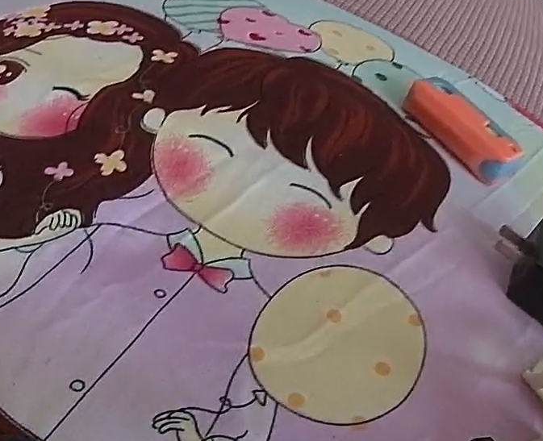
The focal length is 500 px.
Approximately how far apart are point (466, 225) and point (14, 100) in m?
0.22

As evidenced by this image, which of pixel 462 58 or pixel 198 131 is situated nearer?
pixel 198 131

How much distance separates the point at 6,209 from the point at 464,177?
0.706 feet

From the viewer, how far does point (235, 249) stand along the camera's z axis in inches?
7.20

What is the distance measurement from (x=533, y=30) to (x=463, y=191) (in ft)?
1.24

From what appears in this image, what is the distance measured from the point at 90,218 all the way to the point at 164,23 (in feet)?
0.48

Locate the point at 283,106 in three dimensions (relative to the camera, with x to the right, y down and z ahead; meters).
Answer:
(0.006, -0.056, 0.239)

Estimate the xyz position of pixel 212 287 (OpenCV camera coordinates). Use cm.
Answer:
(-2.0, 2.3, 17.0)

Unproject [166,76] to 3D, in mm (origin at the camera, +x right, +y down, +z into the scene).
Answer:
(-50, -71, 232)

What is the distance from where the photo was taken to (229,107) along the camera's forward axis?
0.23 metres

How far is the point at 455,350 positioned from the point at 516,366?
31 millimetres

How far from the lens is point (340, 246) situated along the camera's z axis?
0.19 metres

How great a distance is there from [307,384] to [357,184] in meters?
0.10

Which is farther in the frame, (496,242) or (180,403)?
(496,242)

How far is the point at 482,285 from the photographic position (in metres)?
0.20

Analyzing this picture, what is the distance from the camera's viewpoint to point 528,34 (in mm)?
463

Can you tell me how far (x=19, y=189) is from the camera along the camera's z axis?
0.576 ft

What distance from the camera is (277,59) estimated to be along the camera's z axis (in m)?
0.27

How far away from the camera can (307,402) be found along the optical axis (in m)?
0.15

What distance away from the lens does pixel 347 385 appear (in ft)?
0.51

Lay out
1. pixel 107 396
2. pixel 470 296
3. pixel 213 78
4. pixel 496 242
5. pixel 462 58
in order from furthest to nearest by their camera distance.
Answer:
pixel 462 58
pixel 213 78
pixel 496 242
pixel 470 296
pixel 107 396

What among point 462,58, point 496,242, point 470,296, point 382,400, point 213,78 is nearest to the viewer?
point 382,400

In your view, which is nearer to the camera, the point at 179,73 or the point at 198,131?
the point at 198,131
